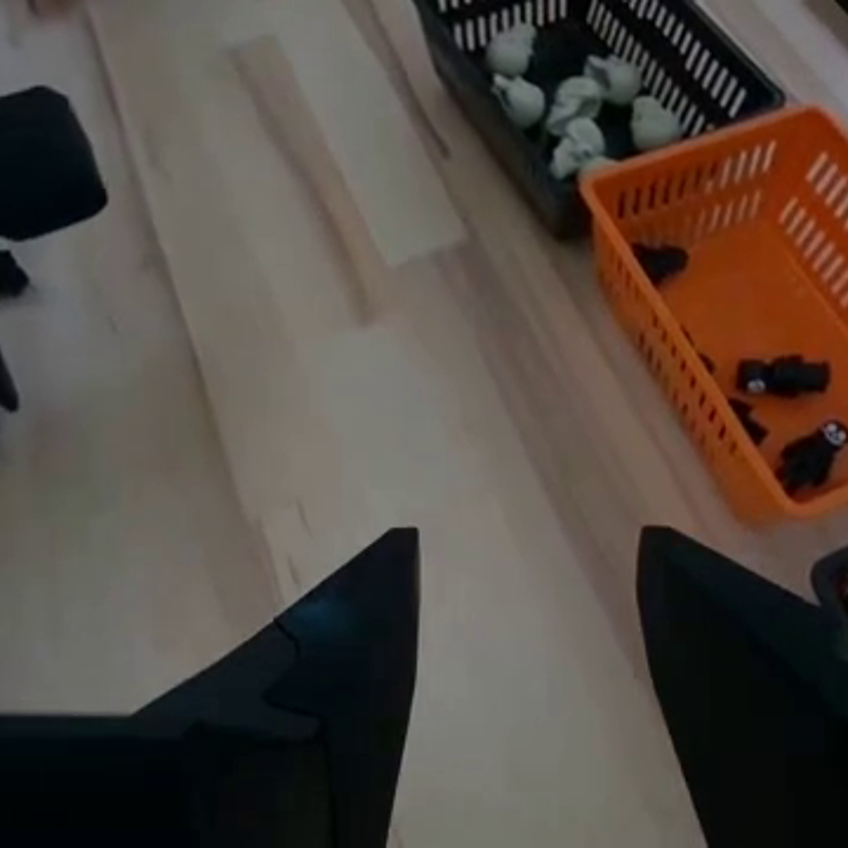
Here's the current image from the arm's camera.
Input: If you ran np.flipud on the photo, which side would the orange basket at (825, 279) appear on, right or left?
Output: Right
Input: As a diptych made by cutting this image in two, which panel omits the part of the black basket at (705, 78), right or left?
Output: Left
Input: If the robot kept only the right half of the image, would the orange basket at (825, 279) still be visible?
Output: Yes
